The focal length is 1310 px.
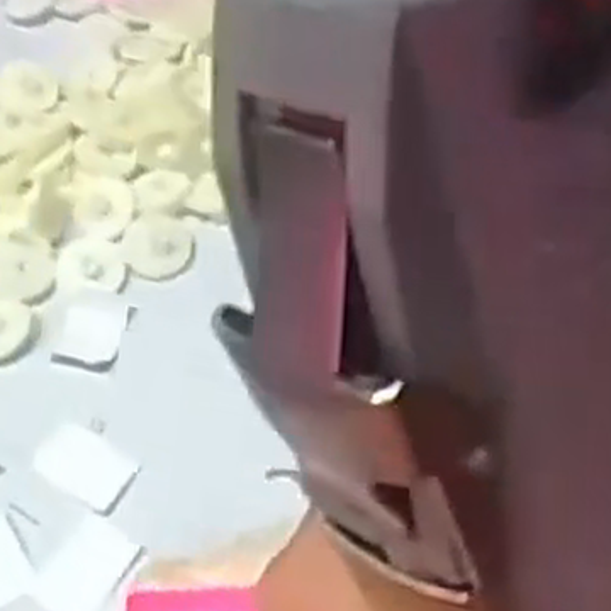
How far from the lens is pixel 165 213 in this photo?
1.459 feet

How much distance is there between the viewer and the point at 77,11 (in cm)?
50.6

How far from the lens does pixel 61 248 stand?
1.428 feet

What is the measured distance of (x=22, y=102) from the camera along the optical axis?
473mm

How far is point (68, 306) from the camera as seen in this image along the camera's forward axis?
1.397 feet

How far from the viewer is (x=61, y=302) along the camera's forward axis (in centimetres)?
42.6
